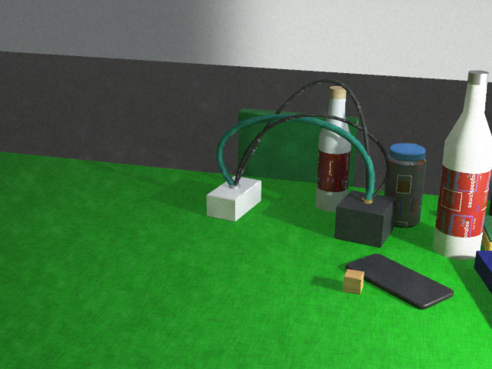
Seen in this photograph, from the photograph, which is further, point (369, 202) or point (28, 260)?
point (369, 202)

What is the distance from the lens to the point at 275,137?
3.221 meters

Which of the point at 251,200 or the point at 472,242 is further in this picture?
the point at 251,200

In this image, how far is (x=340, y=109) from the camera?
129.0 cm

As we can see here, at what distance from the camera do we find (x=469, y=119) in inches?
43.36

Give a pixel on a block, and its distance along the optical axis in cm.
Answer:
[353,281], 104.7 cm

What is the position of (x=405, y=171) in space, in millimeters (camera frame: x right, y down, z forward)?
(276, -23, 1235)

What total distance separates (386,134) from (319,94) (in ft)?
3.216

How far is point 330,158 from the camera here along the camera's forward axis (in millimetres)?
1308

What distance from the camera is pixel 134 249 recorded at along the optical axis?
1185 millimetres

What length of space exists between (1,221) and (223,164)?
0.414 metres

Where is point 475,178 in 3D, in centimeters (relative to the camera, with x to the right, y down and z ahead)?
(35.8, -0.9, 111.2)

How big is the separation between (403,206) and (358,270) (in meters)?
0.206

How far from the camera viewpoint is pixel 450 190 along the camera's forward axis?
3.717 feet

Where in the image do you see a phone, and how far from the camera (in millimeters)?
(401, 281), 1073 millimeters

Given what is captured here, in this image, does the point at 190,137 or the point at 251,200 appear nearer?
the point at 251,200

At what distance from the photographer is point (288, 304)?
102.2 centimetres

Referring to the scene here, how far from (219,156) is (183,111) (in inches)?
126.77

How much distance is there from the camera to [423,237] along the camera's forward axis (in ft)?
4.069
